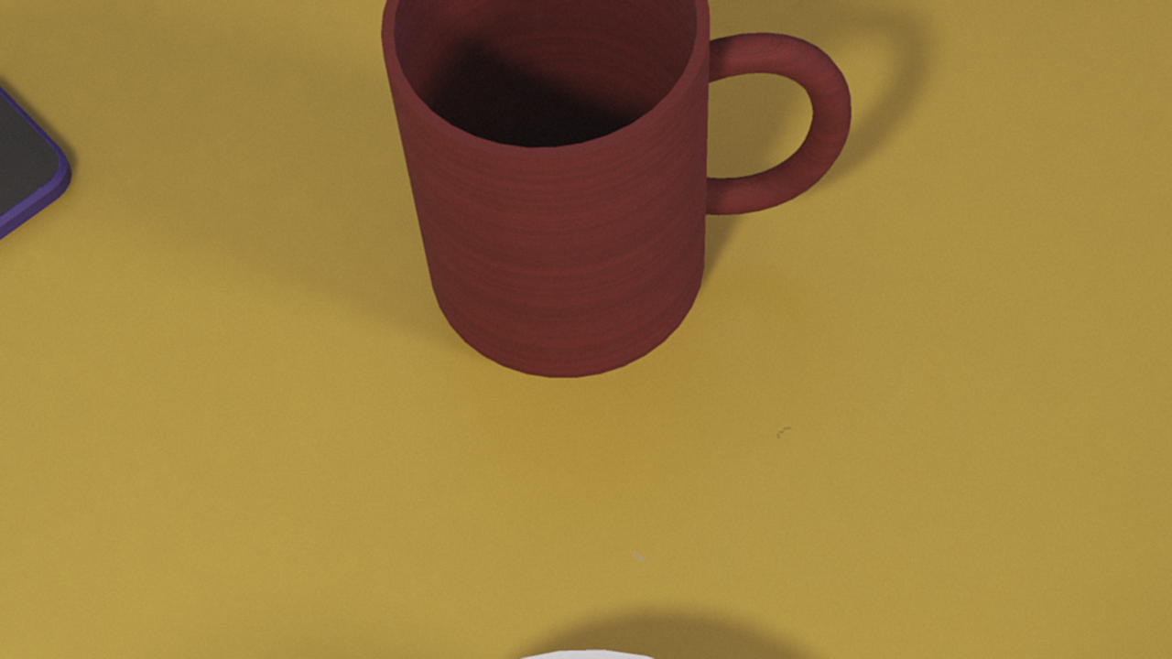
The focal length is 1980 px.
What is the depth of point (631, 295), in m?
0.503
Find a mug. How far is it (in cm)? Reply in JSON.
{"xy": [592, 210], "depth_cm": 46.2}
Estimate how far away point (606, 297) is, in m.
0.499
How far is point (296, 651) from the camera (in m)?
0.497
